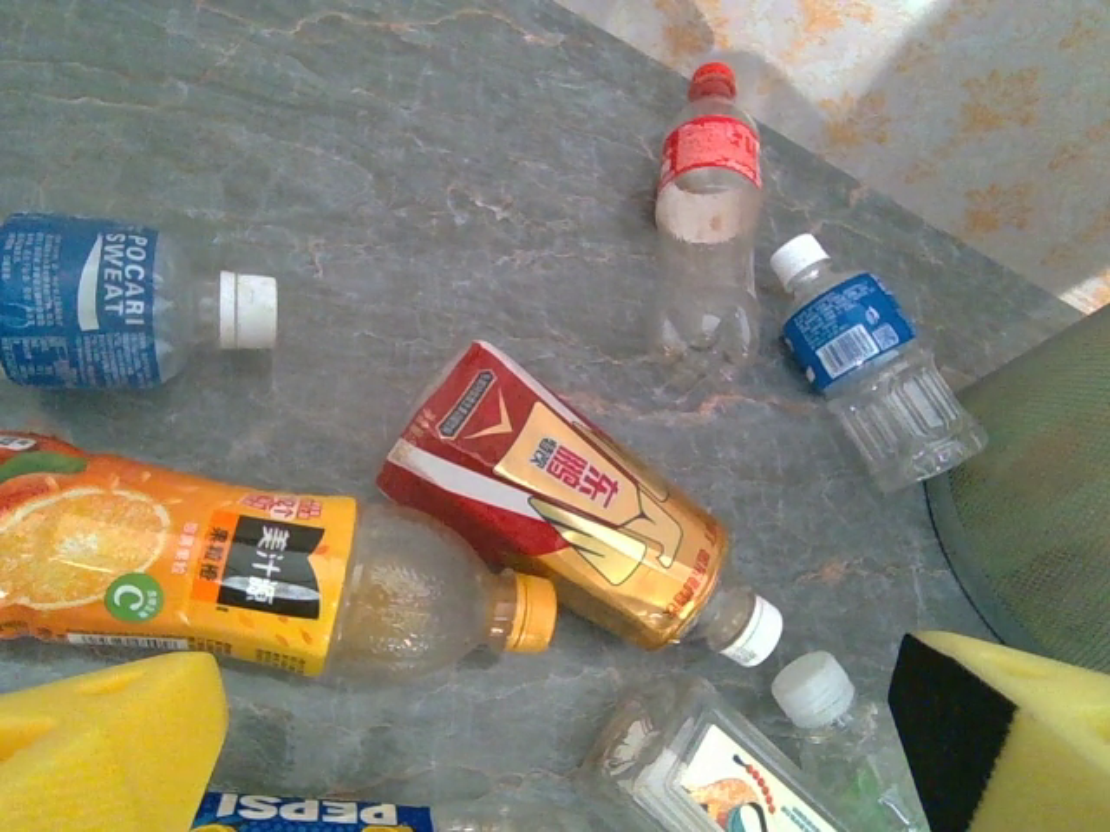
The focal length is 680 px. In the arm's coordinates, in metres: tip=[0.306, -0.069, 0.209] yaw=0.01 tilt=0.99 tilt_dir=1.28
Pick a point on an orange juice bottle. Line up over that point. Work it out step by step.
Orange juice bottle: pixel (125, 553)
Where the gripper would land: (347, 727)
Error right in the image ≈ -0.079 m
Error up in the image ≈ 0.045 m
Image right, in the arm's axes = (cos(yaw), sin(yaw)) = (cos(0.01), sin(0.01)) = (1.000, 0.010)
Image up, in the arm's axes = (-sin(yaw), cos(yaw)) = (-0.010, 1.000)
Move = error right × image right + error up × image up = -0.079 × (1.000, 0.010) + 0.045 × (-0.010, 1.000) = (-0.079, 0.044) m
Target = tip + move = (0.306, -0.069) + (-0.079, 0.044) = (0.227, -0.025) m
Length of the move = √((-0.079)² + 0.044²) = 0.090 m
Lined up before the move (within 0.02 m)? 0.090 ≥ 0.02, so no
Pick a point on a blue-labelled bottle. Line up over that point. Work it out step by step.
Blue-labelled bottle: pixel (854, 342)
Where the gripper would land: (347, 727)
Error right in the image ≈ 0.244 m
Error up in the image ≈ 0.199 m
Image right, in the arm's axes = (cos(yaw), sin(yaw)) = (cos(0.01), sin(0.01)) = (1.000, 0.010)
Image up, in the arm's axes = (-sin(yaw), cos(yaw)) = (-0.010, 1.000)
Move = error right × image right + error up × image up = 0.244 × (1.000, 0.010) + 0.199 × (-0.010, 1.000) = (0.242, 0.201) m
Target = tip + move = (0.306, -0.069) + (0.242, 0.201) = (0.548, 0.132) m
Length of the move = √(0.242² + 0.201²) = 0.315 m
Lined up before the move (within 0.02 m)? 0.315 ≥ 0.02, so no
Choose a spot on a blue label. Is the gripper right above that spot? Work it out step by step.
Blue label: pixel (75, 276)
Where the gripper would land: (347, 727)
Error right in the image ≈ -0.117 m
Error up in the image ≈ 0.136 m
Image right, in the arm's axes = (cos(yaw), sin(yaw)) = (cos(0.01), sin(0.01)) = (1.000, 0.010)
Image up, in the arm's axes = (-sin(yaw), cos(yaw)) = (-0.010, 1.000)
Move = error right × image right + error up × image up = -0.117 × (1.000, 0.010) + 0.136 × (-0.010, 1.000) = (-0.118, 0.135) m
Target = tip + move = (0.306, -0.069) + (-0.118, 0.135) = (0.188, 0.066) m
Length of the move = √((-0.118)² + 0.135²) = 0.179 m
Lined up (within 0.02 m)? 0.179 ≥ 0.02, so no
